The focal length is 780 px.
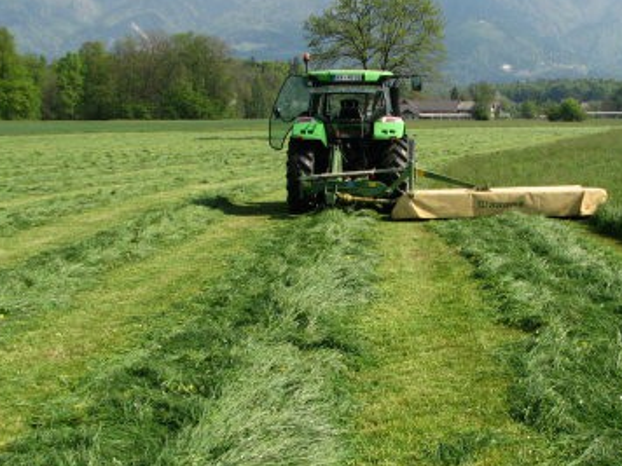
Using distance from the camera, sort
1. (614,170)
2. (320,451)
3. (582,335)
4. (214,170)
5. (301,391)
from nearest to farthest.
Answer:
(320,451)
(301,391)
(582,335)
(614,170)
(214,170)

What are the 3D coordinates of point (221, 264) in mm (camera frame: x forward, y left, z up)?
(9233, 1028, -362)

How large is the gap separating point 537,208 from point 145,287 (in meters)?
6.72

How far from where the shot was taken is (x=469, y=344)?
566 cm

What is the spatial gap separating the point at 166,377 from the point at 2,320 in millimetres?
2498

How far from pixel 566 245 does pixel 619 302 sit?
2.97 m

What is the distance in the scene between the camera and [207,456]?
3780 mm

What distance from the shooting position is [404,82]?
14.0 m

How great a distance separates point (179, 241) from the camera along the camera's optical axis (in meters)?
11.0

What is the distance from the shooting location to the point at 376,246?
394 inches

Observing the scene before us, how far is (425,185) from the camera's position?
17449mm

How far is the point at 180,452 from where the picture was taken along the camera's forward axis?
3.80 m

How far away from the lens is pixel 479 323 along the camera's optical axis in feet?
20.3

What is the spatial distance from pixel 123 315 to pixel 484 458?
13.6 feet

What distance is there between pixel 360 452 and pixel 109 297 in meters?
4.45

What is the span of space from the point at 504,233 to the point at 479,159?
1547 centimetres

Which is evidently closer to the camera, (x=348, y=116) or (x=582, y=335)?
(x=582, y=335)

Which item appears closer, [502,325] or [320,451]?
[320,451]

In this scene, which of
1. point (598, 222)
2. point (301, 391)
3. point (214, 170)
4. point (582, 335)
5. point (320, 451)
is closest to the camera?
point (320, 451)

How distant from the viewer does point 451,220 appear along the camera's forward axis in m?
12.0

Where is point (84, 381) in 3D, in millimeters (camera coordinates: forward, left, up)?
(5283, 1454, -962)

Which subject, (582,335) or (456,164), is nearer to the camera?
(582,335)

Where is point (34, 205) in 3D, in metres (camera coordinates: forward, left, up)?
(15.30, 5.16, 0.54)
